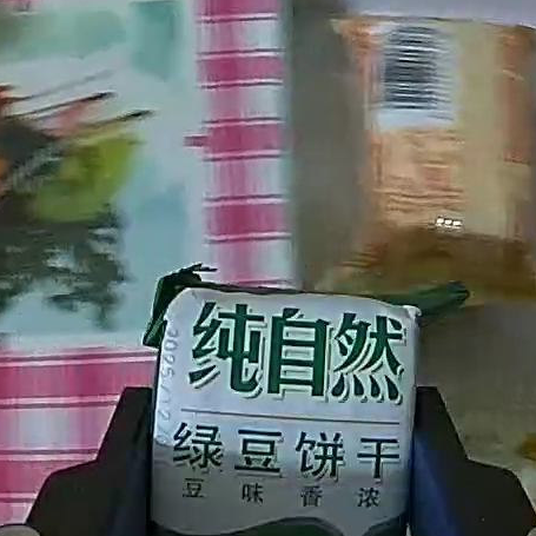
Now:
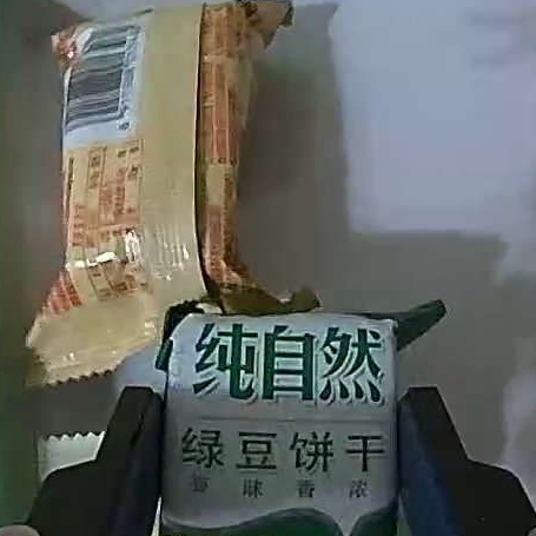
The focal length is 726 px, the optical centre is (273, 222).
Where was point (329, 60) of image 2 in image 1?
out of view
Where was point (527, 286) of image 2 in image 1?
out of view
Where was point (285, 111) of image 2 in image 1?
hidden
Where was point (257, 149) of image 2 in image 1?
hidden
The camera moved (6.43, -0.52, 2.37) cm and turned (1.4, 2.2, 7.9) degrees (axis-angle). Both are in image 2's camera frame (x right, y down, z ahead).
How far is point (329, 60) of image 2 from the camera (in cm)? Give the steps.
Match in image 1: out of view, so can't triangulate
Depth: about 21.0 cm
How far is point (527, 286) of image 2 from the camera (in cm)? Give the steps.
Match in image 1: out of view, so can't triangulate
Depth: about 18.2 cm
